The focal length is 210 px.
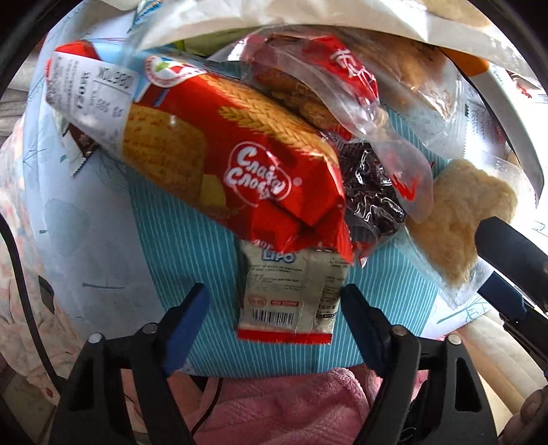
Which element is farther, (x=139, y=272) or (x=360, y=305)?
(x=139, y=272)

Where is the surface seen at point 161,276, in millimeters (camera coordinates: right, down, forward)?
(-73, 29, 123)

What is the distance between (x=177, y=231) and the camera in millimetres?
113

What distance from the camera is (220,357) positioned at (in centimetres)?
14.8

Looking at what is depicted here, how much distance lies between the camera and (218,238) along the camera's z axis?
0.114 m

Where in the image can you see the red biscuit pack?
(223, 154)

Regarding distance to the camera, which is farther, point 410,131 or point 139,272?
point 139,272

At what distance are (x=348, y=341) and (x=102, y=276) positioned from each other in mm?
202

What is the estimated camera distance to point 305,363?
0.150 meters

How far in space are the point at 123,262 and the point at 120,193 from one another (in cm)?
4.9

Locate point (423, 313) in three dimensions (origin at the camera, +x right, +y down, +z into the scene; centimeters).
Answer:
(13.1, 7.1, 13.8)

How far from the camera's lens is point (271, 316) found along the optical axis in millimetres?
125

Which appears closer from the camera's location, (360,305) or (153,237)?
(360,305)

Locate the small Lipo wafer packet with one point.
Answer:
[291, 298]

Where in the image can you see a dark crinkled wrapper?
(370, 195)

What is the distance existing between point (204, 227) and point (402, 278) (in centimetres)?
13.4

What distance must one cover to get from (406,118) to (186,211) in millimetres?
134

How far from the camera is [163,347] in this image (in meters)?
0.062

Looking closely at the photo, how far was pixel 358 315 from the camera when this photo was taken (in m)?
0.086

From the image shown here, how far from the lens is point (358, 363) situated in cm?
15.5
